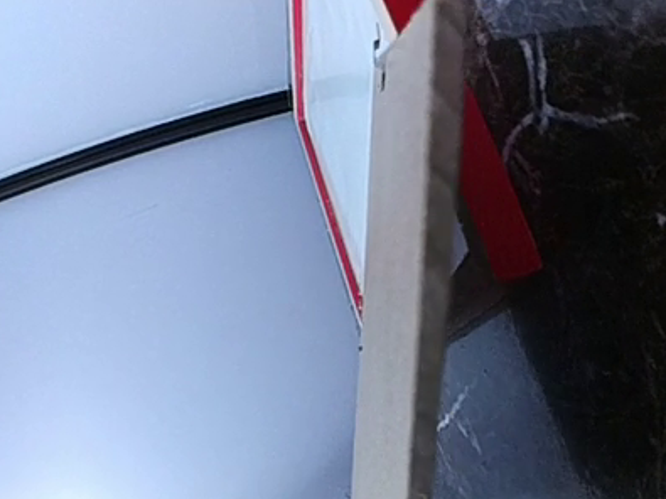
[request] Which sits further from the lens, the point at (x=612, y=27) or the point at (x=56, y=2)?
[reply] point at (x=56, y=2)
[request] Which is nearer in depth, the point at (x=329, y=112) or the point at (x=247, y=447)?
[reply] point at (x=329, y=112)
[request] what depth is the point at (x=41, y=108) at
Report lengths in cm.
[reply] 77.5
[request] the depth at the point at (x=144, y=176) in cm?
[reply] 96.2
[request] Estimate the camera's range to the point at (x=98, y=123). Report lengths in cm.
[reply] 87.9
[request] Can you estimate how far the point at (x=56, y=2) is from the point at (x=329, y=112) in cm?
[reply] 36.4
